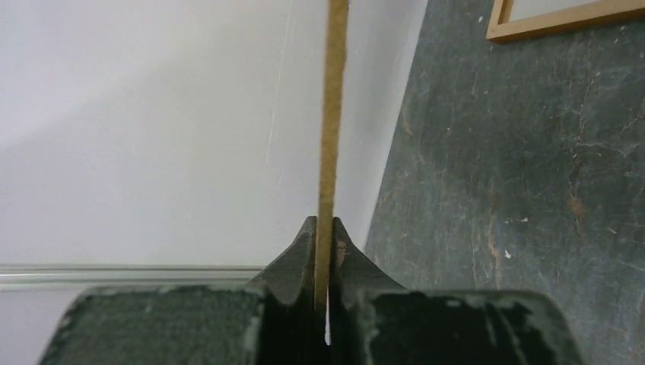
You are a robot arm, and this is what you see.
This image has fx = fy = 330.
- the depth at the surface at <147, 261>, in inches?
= 24.5
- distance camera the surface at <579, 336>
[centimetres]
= 30.8
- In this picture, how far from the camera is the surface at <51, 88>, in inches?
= 19.3
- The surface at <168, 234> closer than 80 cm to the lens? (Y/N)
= Y
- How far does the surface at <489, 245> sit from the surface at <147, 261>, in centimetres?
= 59.2
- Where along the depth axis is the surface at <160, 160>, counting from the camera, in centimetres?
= 57.1
